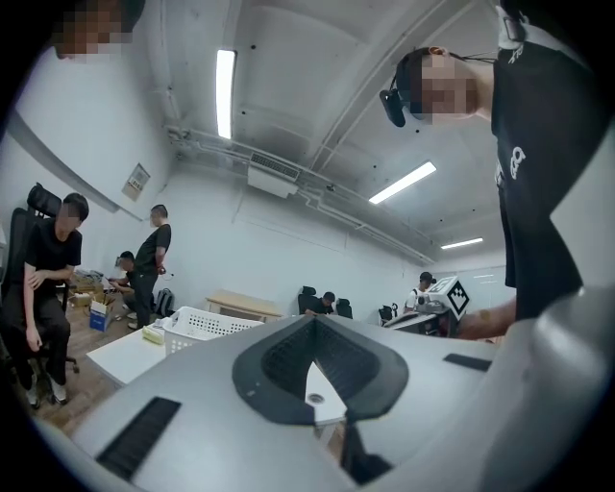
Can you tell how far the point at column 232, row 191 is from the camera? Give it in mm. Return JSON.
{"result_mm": 2773}

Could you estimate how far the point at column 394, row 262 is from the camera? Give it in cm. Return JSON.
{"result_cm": 428.2}

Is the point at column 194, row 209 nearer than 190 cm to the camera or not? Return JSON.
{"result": false}

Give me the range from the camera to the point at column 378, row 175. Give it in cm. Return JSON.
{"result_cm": 285.6}

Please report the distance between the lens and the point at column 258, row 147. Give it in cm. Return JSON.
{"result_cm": 252.8}

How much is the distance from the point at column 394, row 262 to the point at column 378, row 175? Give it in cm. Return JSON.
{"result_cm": 281.5}

